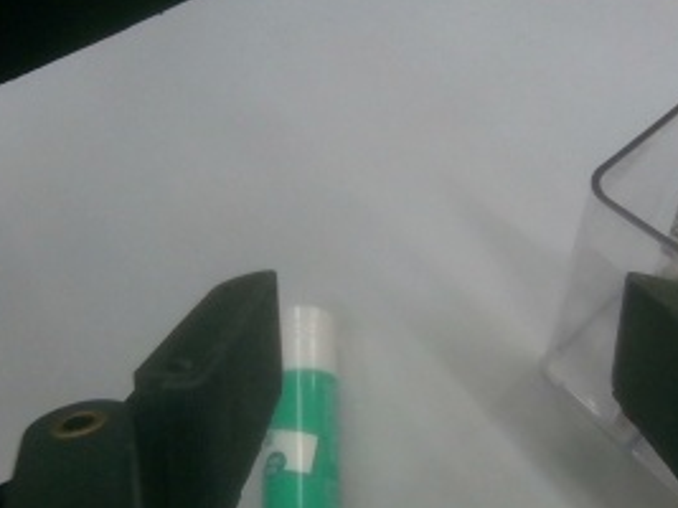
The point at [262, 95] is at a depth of 0.322m.
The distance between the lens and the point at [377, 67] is 0.319m.
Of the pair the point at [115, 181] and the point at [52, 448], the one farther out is the point at [115, 181].
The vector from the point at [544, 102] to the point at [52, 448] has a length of 0.278m.
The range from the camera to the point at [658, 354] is 0.080m.
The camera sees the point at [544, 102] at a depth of 0.282m.
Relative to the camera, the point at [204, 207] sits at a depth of 0.279m.
